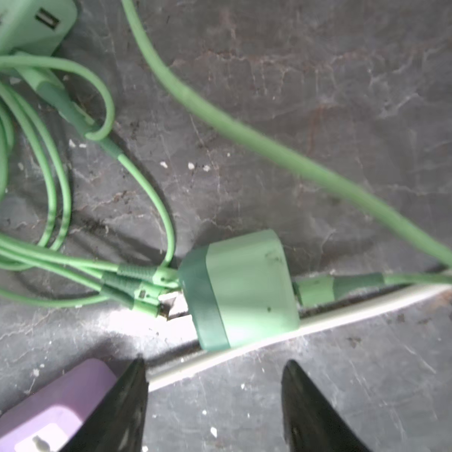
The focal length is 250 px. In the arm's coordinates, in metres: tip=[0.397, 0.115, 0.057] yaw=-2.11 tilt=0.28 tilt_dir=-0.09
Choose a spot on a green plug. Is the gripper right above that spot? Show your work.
Green plug: pixel (241, 289)
Spot straight below the gripper: (217, 338)
Offset right in the image: about 0.009 m
Offset up in the image: about 0.022 m
Image right, in the arm's axes = (cos(yaw), sin(yaw)) = (cos(-2.11), sin(-2.11)) = (-0.513, -0.858)
Image up, in the arm's axes = (-sin(yaw), cos(yaw)) = (0.858, -0.513)
Move = offset right * image right + offset up * image up = 0.009 * (-0.513, -0.858) + 0.022 * (0.858, -0.513) = (0.014, -0.019) m
Goal = tip + move = (0.397, 0.115) + (0.014, -0.019) = (0.411, 0.096) m
Distance to move = sqrt(0.014^2 + (-0.019)^2) = 0.024 m
Lined up (within 0.02 m)? 0.024 >= 0.02, so no
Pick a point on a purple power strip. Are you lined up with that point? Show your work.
Purple power strip: pixel (57, 399)
Spot straight below the gripper: (217, 338)
Offset right in the image: about -0.085 m
Offset up in the image: about -0.041 m
Image right, in the arm's axes = (cos(yaw), sin(yaw)) = (cos(-2.11), sin(-2.11)) = (-0.513, -0.858)
Image up, in the arm's axes = (-sin(yaw), cos(yaw)) = (0.858, -0.513)
Move = offset right * image right + offset up * image up = -0.085 * (-0.513, -0.858) + (-0.041) * (0.858, -0.513) = (0.008, 0.094) m
Goal = tip + move = (0.397, 0.115) + (0.008, 0.094) = (0.405, 0.209) m
Distance to move = sqrt(0.008^2 + 0.094^2) = 0.094 m
Lined up (within 0.02 m)? 0.094 >= 0.02, so no
